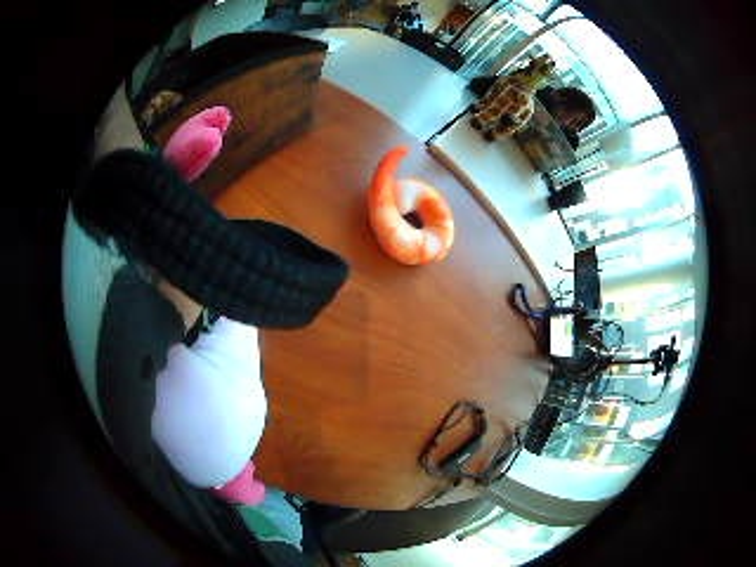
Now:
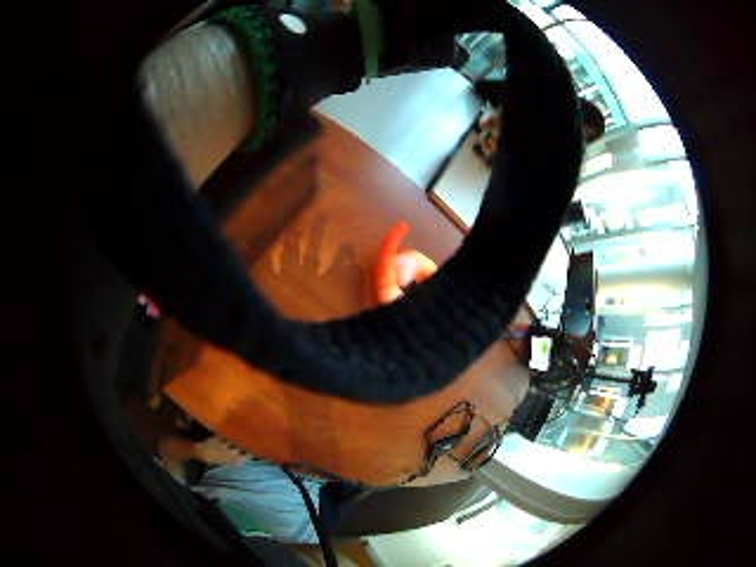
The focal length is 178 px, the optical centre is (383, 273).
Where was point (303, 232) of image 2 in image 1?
[297, 158]
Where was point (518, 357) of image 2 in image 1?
[538, 344]
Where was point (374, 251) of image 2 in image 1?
[372, 184]
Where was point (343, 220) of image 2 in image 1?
[340, 153]
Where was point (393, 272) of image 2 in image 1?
[390, 192]
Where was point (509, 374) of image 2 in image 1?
[528, 369]
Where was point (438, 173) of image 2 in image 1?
[437, 133]
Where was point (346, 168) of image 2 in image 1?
[347, 116]
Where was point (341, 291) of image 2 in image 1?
[330, 218]
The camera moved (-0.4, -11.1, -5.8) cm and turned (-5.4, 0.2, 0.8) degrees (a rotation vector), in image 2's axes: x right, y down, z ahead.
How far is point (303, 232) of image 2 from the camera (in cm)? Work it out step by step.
Same point in image 1: (297, 158)
Lens distortion: too large to triangulate
Depth ~ 23.7 cm
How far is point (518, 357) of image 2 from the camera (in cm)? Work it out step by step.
Same point in image 1: (538, 344)
Lens distortion: too large to triangulate
Depth ~ 43.2 cm
